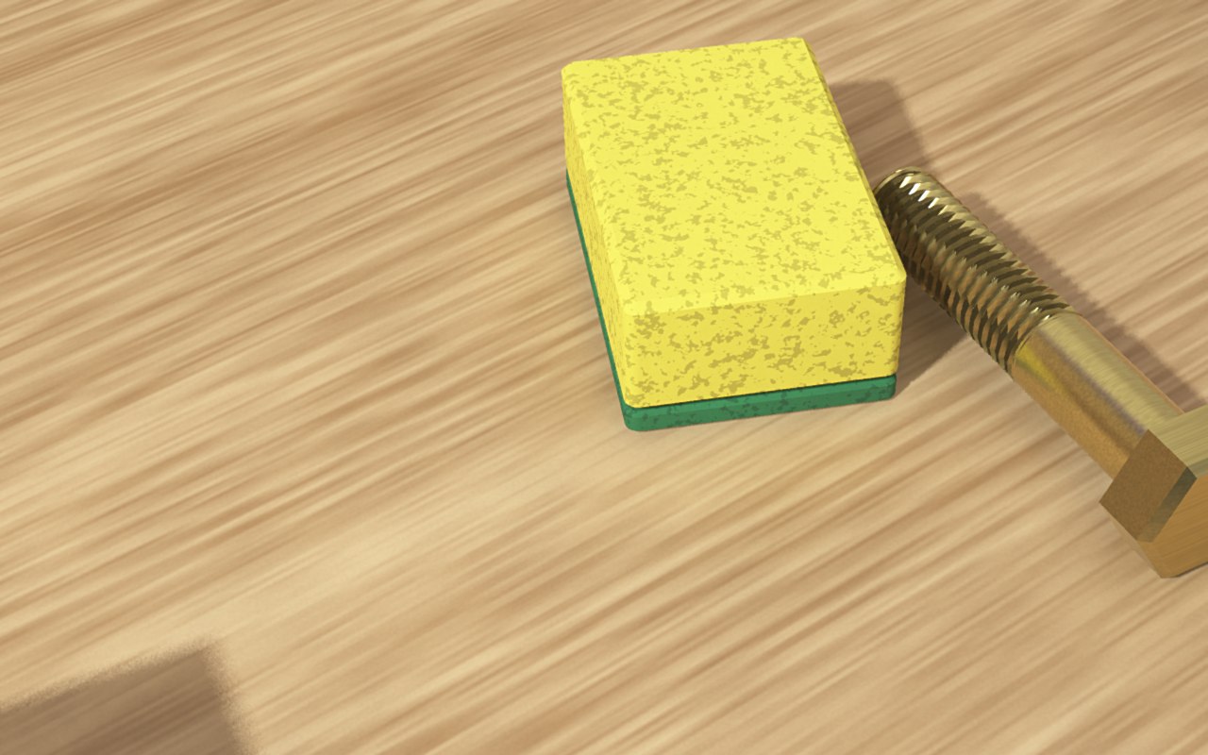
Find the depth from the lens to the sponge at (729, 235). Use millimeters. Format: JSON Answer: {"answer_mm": 440}
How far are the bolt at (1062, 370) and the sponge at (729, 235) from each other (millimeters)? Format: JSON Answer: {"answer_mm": 74}
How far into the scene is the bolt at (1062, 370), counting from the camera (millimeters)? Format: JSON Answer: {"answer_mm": 427}
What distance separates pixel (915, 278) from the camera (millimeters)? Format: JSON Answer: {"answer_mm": 466}
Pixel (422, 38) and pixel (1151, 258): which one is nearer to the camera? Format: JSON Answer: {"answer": "pixel (1151, 258)"}
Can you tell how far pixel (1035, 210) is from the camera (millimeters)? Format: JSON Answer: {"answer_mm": 501}
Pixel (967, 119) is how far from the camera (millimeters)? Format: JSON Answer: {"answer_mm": 529}
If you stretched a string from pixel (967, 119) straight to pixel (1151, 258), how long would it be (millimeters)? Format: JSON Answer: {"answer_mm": 66}
